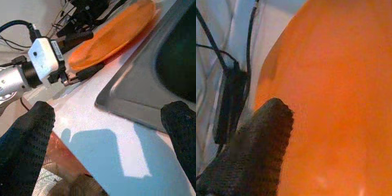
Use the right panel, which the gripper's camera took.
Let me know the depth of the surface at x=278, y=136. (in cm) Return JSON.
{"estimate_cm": 8.9}

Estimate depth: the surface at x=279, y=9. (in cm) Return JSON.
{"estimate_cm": 33.6}

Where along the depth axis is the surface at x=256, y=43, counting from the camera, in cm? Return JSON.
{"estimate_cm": 41.3}

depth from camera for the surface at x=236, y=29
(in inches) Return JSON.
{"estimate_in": 17.7}

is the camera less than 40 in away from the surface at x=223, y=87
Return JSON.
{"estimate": true}

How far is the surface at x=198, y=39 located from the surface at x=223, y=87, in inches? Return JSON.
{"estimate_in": 3.5}

